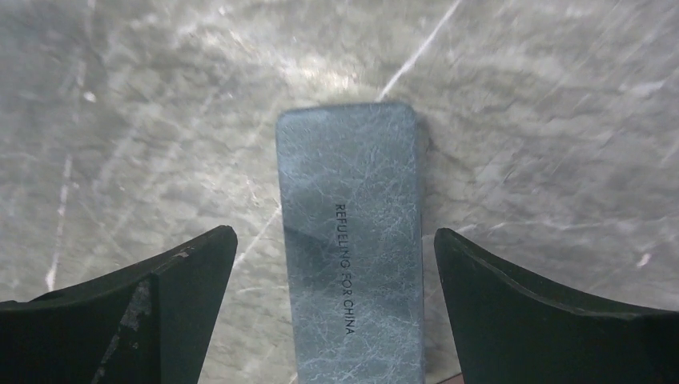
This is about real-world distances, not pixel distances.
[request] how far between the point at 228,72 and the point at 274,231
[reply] 9.6 centimeters
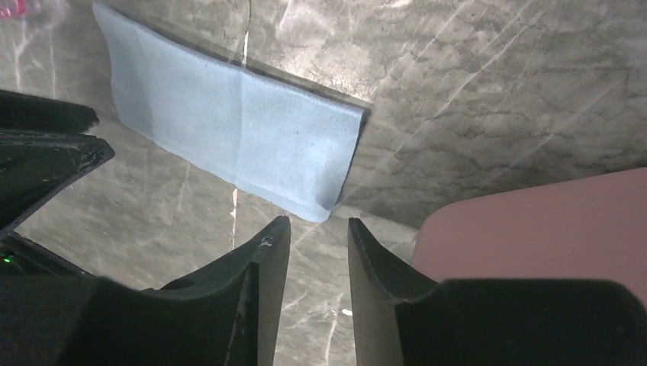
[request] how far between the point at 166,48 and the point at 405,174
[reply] 12.7 centimeters
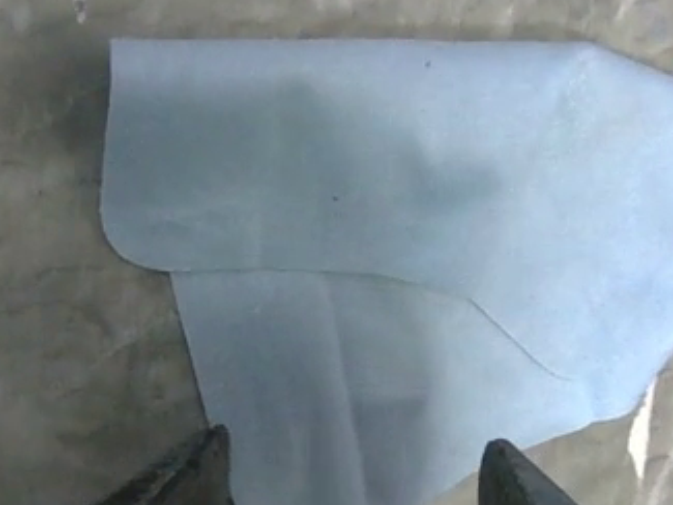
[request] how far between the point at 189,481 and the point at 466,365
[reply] 7.5 centimeters
